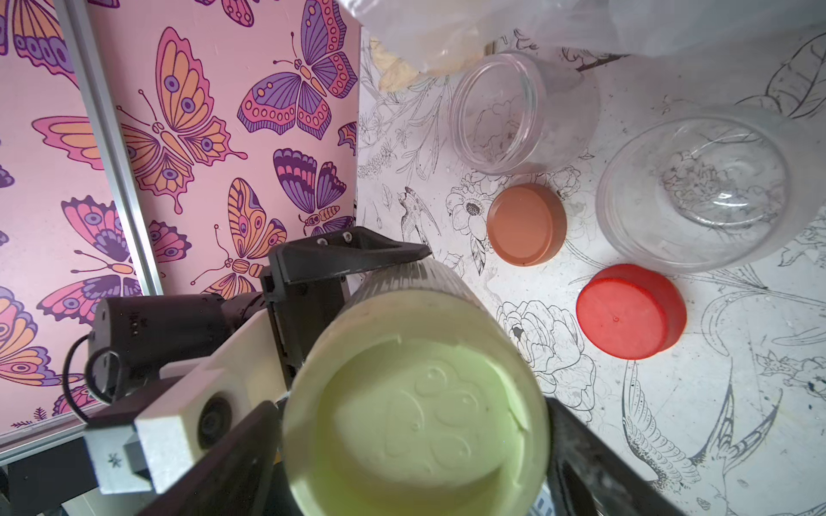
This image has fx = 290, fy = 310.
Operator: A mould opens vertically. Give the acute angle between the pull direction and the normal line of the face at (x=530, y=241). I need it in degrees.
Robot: 1
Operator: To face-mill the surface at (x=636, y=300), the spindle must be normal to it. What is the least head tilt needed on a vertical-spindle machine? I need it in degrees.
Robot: 3
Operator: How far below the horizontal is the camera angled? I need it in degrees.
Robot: 35
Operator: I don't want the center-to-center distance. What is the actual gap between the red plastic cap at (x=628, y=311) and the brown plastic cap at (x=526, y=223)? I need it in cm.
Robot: 4.5
